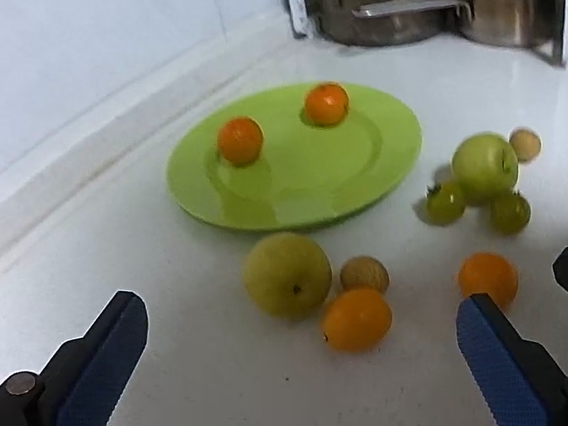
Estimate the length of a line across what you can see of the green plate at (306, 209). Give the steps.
Real span ≈ 21.7 cm
Edge pixels: (166, 167), (421, 147)
Apparent span = √((421 − 166)² + (167 − 147)²) = 256 px
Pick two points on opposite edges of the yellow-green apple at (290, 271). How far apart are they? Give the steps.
Real span ≈ 4.8 cm
Edge pixels: (263, 312), (311, 240)
Apparent span = √((311 − 263)² + (312 − 240)²) = 87 px
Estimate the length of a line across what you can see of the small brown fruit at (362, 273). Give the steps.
Real span ≈ 2.9 cm
Edge pixels: (339, 271), (388, 276)
Apparent span = √((388 − 339)² + (276 − 271)²) = 49 px
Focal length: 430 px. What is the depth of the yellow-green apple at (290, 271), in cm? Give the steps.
Distance = focal length × real span ÷ apparent span = 430 × 4.8 ÷ 87 = 23.7 cm
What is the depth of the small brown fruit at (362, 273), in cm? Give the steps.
Distance = focal length × real span ÷ apparent span = 430 × 2.9 ÷ 49 = 25.4 cm
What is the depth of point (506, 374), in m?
0.08
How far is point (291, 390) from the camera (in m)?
0.21
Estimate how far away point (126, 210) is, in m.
0.36
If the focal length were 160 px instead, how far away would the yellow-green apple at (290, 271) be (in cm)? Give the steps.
Distance = focal length × real span ÷ apparent span = 160 × 4.8 ÷ 87 = 8.8 cm
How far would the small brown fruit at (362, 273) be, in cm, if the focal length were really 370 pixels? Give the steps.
Distance = focal length × real span ÷ apparent span = 370 × 2.9 ÷ 49 = 21.9 cm
